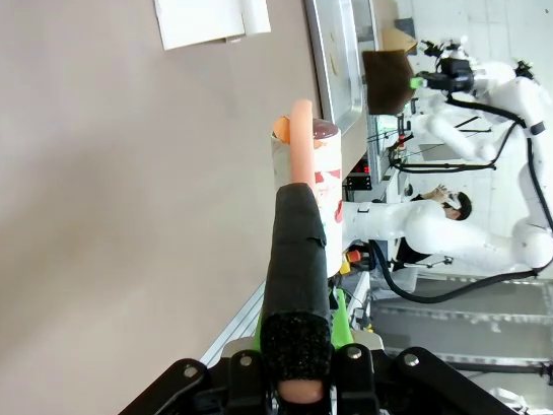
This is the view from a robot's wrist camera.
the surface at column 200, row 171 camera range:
41.4 centimetres
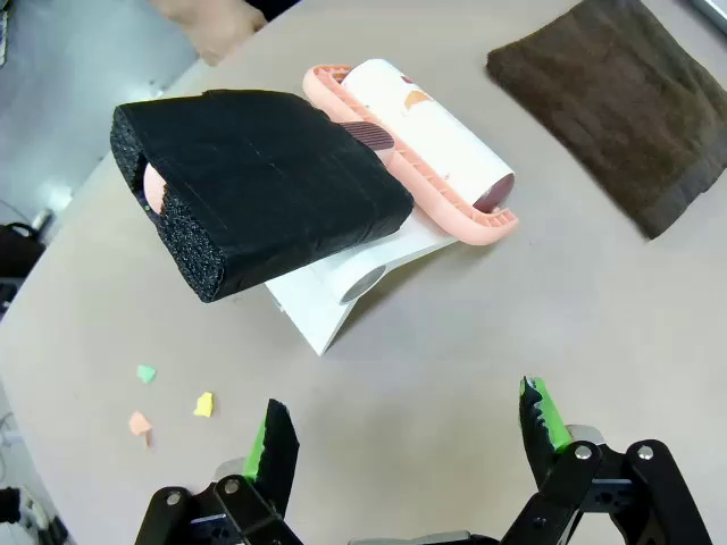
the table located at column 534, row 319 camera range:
22.7 centimetres
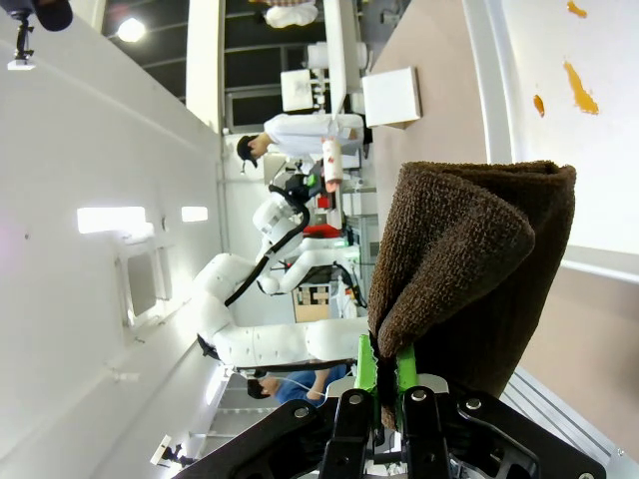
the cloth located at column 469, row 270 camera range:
10.1 centimetres
